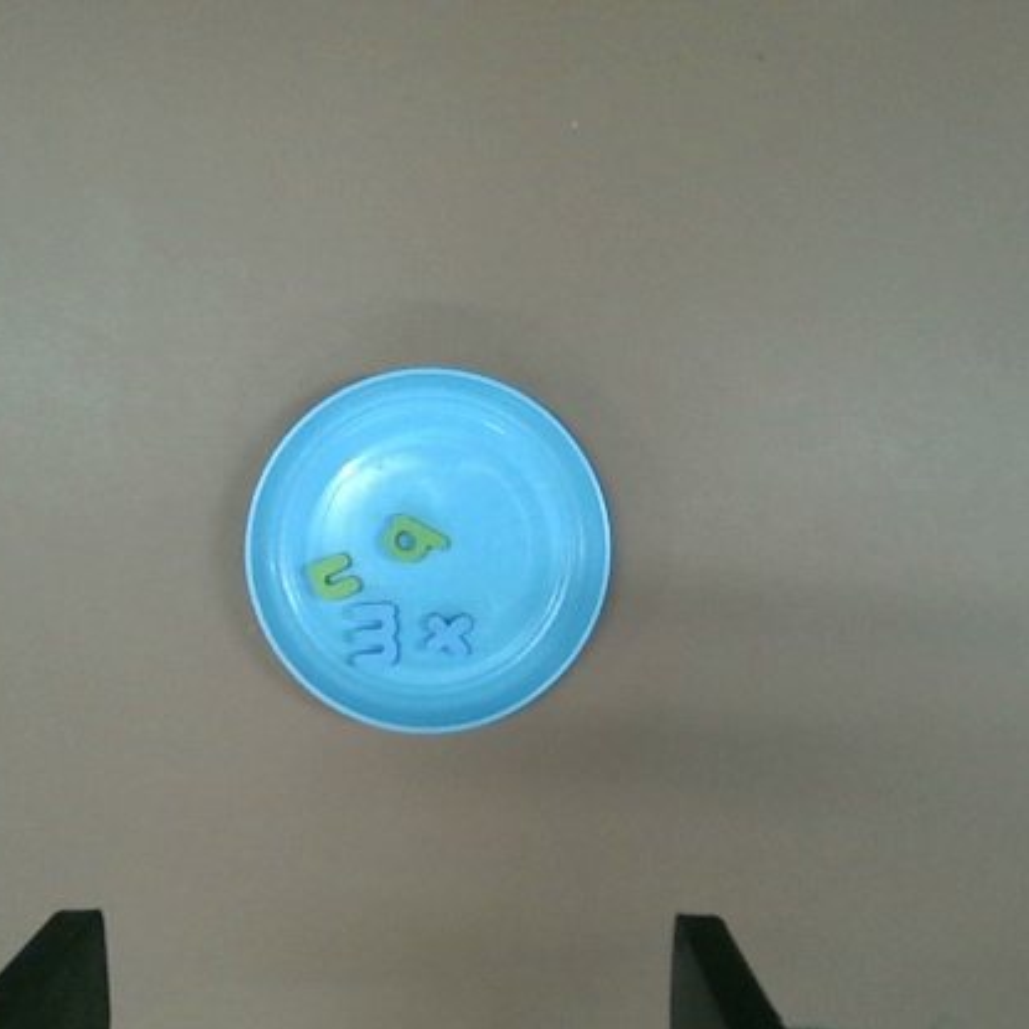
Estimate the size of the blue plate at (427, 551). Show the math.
Real span ≈ 19.9 cm
Edges: (300, 679), (557, 421)
Span in the image = √((557 - 300)² + (679 - 421)²) = 364 px
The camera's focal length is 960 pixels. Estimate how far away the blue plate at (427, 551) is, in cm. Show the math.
Depth = focal length · real span / span in the image = 960 · 19.9 / 364 = 52.5 cm
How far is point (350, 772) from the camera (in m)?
0.563
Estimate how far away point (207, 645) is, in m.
0.545
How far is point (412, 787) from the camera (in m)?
0.567
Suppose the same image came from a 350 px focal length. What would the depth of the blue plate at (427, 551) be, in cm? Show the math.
Depth = focal length · real span / span in the image = 350 · 19.9 / 364 = 19.1 cm
